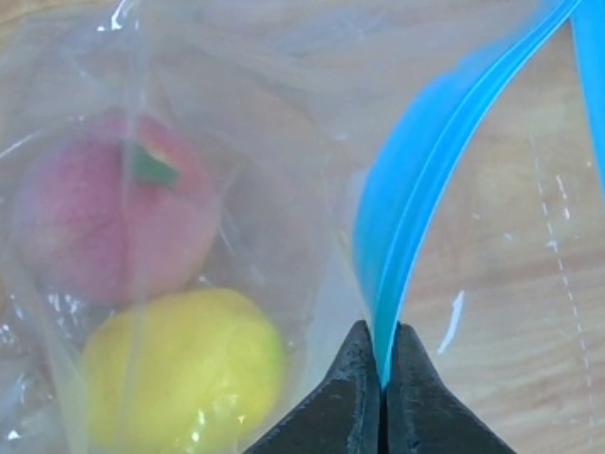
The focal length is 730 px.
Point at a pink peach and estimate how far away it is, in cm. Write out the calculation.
Pixel: (111, 229)
Opposite edges: (30, 268), (204, 165)
Apparent span = sqrt((204 - 30)^2 + (268 - 165)^2) = 202 px
True span ≈ 8.4 cm
Depth = focal length * true span / apparent span = 730 * 8.4 / 202 = 30.4 cm
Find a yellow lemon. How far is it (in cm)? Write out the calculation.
Pixel: (180, 361)
Opposite edges: (86, 393), (283, 366)
Apparent span = sqrt((283 - 86)^2 + (393 - 366)^2) = 199 px
True span ≈ 8.1 cm
Depth = focal length * true span / apparent span = 730 * 8.1 / 199 = 29.7 cm
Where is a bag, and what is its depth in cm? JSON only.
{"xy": [241, 129], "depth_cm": 34.0}
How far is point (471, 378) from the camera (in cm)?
36.6
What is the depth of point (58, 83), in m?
0.314
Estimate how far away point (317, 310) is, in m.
0.344
